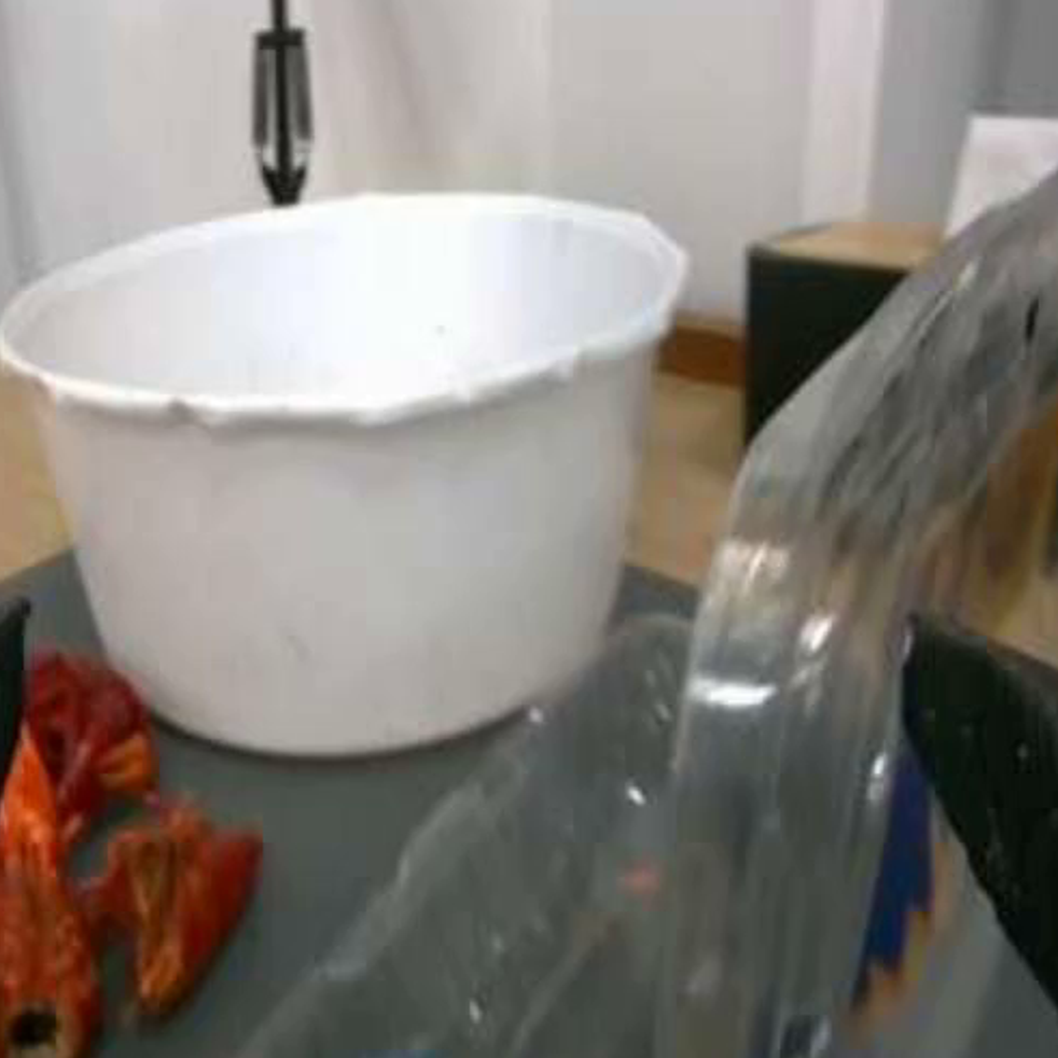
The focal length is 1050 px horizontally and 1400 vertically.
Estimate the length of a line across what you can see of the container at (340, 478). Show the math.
Actual size ~ 17.0 cm
Edge pixels: (70, 522), (640, 430)
Size in pixels = sqrt((640 - 70)**2 + (522 - 430)**2) = 577 px
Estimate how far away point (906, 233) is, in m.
0.413
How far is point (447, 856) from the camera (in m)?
0.266
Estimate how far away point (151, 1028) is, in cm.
24.0
